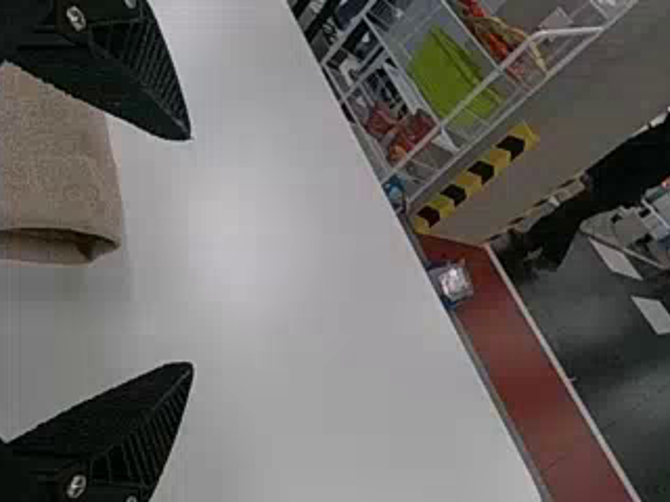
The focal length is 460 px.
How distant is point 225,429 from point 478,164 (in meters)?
2.232

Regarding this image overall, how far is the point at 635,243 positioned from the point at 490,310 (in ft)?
18.927

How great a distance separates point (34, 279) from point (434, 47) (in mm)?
1760

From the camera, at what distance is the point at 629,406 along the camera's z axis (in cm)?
309.3

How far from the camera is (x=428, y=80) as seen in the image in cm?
174.1

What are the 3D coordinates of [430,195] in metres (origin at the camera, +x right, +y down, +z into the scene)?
(0.522, -0.301, 2.442)

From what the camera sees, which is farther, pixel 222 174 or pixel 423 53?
pixel 423 53

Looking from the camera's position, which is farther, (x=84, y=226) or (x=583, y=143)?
(x=583, y=143)

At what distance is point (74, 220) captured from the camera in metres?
0.252

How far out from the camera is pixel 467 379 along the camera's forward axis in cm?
45.4

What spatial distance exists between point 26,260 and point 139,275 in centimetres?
5.8

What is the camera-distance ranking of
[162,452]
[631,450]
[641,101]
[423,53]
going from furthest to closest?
[631,450] → [641,101] → [423,53] → [162,452]

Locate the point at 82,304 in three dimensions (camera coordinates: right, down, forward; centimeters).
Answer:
(-13.8, 2.9, 26.1)

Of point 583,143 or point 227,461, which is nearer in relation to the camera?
point 227,461

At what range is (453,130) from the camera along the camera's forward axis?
1718 mm

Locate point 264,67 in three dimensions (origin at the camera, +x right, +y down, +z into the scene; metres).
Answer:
(-0.088, -0.233, 0.584)

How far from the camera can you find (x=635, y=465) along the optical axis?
2.596 meters

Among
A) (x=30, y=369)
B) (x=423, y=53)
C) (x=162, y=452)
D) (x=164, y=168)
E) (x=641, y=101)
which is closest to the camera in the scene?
(x=162, y=452)

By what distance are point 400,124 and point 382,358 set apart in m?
1.634

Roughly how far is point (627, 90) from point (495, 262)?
138.4 cm

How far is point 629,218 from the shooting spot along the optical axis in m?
6.713

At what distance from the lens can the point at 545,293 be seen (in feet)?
11.256

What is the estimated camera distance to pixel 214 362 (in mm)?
289
